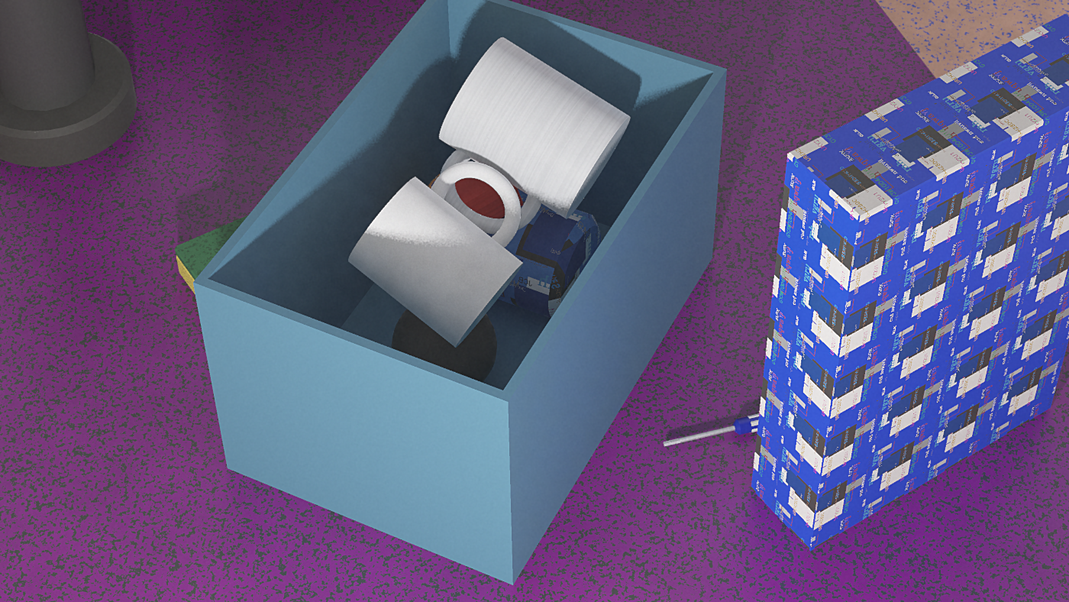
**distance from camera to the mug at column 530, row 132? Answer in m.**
1.29

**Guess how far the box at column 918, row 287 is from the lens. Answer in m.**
1.15

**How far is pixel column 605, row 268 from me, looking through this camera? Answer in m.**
1.22

